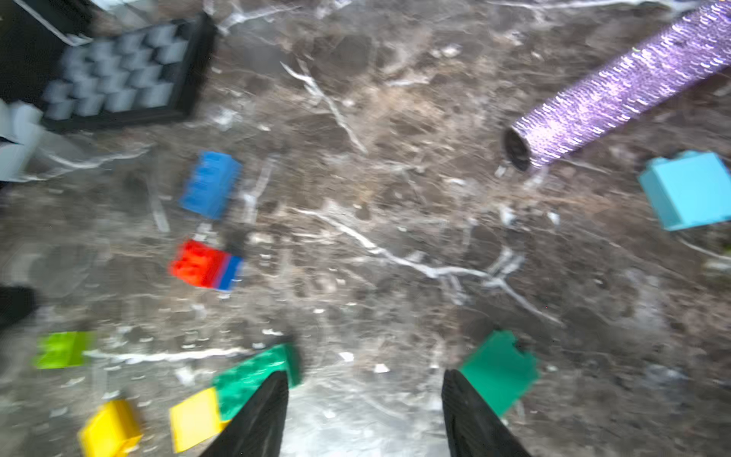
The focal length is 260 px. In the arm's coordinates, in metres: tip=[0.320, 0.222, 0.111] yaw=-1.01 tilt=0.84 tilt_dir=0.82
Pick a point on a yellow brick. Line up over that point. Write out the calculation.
Yellow brick: pixel (196, 422)
Going straight down, the gripper lands at: (402, 356)
Gap right in the picture ≈ -0.165 m
Gap up in the picture ≈ -0.049 m
Picture right, in the arm's axes = (cos(yaw), sin(yaw)) = (cos(-1.01), sin(-1.01)) = (0.532, -0.847)
Picture up, in the arm's axes = (-sin(yaw), cos(yaw)) = (0.847, 0.532)
Move = gap right · picture right + gap up · picture up = -0.165 · (0.532, -0.847) + (-0.049) · (0.847, 0.532) = (-0.129, 0.114) m
New position = tip + move = (0.320, 0.222) + (-0.129, 0.114) = (0.191, 0.336) m
Distance to move = √((-0.129)² + 0.114²) = 0.172 m
Lined up before the move (within 0.02 m)? 0.172 ≥ 0.02, so no
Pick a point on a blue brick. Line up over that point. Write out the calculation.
Blue brick: pixel (217, 172)
Going straight down, the gripper lands at: (402, 356)
Gap right in the picture ≈ -0.181 m
Gap up in the picture ≈ 0.162 m
Picture right, in the arm's axes = (cos(yaw), sin(yaw)) = (cos(-1.01), sin(-1.01)) = (0.532, -0.847)
Picture up, in the arm's axes = (-sin(yaw), cos(yaw)) = (0.847, 0.532)
Move = gap right · picture right + gap up · picture up = -0.181 · (0.532, -0.847) + 0.162 · (0.847, 0.532) = (0.041, 0.239) m
New position = tip + move = (0.320, 0.222) + (0.041, 0.239) = (0.361, 0.461) m
Distance to move = √(0.041² + 0.239²) = 0.242 m
Lined up before the move (within 0.02 m)? 0.242 ≥ 0.02, so no
